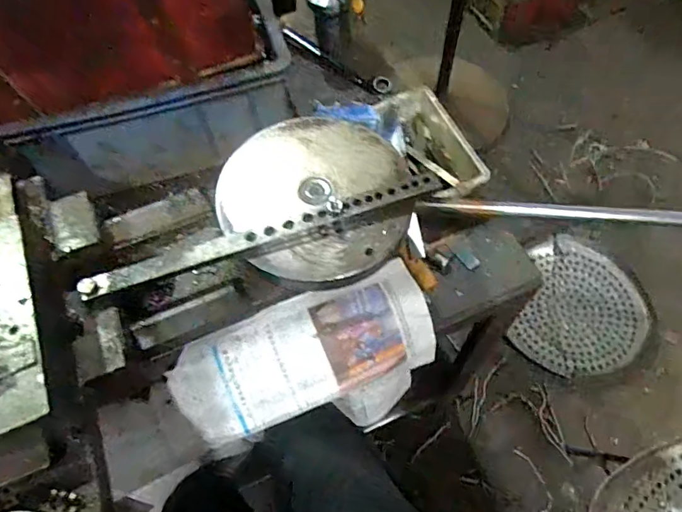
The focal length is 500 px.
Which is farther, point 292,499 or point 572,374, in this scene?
point 572,374

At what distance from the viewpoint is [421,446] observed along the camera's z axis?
46.32 inches

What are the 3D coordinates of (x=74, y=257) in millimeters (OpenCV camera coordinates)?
(-245, 1, 455)

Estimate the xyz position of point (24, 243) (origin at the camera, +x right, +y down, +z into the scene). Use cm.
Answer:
(-25.8, -1.0, 40.5)

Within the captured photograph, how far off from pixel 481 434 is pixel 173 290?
0.96 metres

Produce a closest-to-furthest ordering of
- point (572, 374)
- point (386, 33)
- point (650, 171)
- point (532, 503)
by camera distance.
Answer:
point (532, 503) → point (572, 374) → point (650, 171) → point (386, 33)

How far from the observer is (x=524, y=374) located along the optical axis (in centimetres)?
123.9

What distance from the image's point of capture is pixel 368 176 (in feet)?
1.63

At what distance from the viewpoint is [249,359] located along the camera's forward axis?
515 mm

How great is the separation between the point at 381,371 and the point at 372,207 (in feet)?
0.64

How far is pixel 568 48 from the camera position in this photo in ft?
6.04

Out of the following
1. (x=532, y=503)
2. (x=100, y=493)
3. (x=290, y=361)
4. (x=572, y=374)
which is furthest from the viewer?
(x=572, y=374)

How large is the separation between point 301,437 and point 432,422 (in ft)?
2.31

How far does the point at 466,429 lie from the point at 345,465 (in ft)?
2.49

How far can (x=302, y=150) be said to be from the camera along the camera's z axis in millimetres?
510

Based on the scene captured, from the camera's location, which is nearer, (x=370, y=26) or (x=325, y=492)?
(x=325, y=492)

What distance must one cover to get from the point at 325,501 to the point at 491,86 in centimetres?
176.5

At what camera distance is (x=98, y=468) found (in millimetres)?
376

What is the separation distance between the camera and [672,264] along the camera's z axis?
1329mm

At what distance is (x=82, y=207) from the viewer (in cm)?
47.7

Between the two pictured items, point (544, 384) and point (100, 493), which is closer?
point (100, 493)

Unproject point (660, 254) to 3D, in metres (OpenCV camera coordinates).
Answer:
(0.861, -0.004, 1.337)

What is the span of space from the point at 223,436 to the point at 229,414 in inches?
0.97
